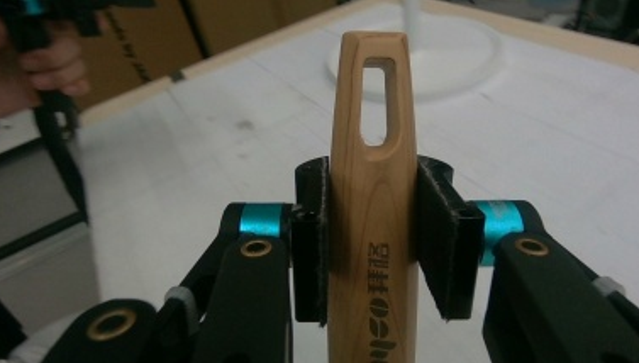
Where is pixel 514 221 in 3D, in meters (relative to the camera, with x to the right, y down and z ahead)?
(0.040, 0.008, 0.075)

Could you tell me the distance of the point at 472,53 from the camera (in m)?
0.409

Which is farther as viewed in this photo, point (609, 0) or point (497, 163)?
point (609, 0)

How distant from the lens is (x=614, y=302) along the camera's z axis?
0.203ft

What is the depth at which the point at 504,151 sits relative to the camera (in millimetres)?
301

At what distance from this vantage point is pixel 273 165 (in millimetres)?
346

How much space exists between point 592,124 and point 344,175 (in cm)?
32.1

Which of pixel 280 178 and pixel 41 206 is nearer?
pixel 280 178

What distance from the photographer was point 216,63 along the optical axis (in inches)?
23.24

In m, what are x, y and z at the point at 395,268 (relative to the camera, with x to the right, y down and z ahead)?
(0.018, 0.021, 0.087)

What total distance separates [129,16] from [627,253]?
1.908m

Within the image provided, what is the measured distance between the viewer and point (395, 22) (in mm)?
528

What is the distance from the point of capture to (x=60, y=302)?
1.133 meters

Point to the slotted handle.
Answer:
(372, 141)

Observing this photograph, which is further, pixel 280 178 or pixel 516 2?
pixel 516 2

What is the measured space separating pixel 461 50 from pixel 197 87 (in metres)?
0.345

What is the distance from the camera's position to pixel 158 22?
1.687 metres

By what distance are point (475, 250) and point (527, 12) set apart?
2.481 meters
